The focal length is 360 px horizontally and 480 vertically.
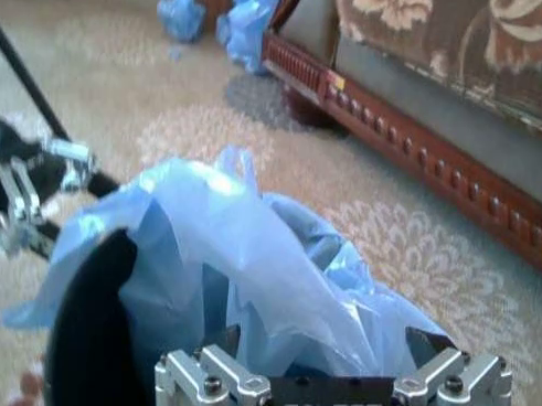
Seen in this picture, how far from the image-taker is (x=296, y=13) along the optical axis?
3.072 ft

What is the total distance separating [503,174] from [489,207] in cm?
5.2

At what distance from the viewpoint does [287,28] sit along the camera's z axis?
974 mm

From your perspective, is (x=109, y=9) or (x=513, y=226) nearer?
(x=513, y=226)

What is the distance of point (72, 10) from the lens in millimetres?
1416

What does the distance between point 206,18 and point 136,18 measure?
10.73 inches

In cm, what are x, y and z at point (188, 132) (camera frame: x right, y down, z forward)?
(-20.5, -13.1, 92.6)

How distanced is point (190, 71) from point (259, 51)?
0.229 m

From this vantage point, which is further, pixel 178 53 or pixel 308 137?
pixel 178 53

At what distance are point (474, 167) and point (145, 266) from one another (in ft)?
2.060

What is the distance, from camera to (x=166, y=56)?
4.052ft

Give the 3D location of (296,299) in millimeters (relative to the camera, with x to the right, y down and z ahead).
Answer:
(16, 45, 220)

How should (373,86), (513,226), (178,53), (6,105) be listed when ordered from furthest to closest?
(178,53), (6,105), (373,86), (513,226)

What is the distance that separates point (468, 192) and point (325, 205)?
29.6cm

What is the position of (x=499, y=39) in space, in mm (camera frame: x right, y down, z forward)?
(343, -185, 517)

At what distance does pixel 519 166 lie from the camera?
1.986 ft

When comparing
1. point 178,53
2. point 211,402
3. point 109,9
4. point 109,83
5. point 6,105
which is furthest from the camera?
point 109,9

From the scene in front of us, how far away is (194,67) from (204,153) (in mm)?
419

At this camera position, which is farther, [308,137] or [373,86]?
[308,137]

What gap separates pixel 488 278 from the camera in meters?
0.694

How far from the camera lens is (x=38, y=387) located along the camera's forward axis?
18.18 inches

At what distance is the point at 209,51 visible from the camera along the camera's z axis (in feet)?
4.345

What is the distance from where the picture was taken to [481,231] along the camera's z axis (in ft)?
2.615
